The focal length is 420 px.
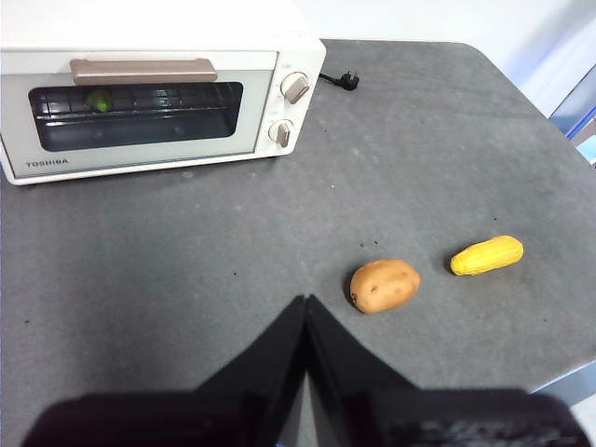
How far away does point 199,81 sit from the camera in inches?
17.32

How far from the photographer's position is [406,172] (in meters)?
0.730

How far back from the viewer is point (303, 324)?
10.8 cm

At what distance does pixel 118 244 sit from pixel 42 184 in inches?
4.99

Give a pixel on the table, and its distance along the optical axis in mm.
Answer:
(186, 260), 515 mm

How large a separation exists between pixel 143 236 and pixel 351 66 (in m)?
0.586

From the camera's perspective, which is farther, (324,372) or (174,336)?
(174,336)

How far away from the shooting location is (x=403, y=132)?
799 mm

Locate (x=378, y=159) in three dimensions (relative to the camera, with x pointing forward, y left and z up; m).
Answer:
(0.730, -0.126, 0.111)

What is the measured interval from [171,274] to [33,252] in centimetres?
14.8

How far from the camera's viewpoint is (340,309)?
532 mm

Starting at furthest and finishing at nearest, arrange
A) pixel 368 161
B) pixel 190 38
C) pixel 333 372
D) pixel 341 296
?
1. pixel 368 161
2. pixel 341 296
3. pixel 190 38
4. pixel 333 372

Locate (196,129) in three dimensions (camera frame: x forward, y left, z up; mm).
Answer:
(536, 137, 119)

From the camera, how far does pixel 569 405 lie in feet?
1.789

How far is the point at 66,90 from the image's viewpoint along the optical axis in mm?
423

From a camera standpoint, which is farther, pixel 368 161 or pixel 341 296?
pixel 368 161

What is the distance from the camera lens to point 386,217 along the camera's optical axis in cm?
65.2

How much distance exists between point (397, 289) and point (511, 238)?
0.802 ft
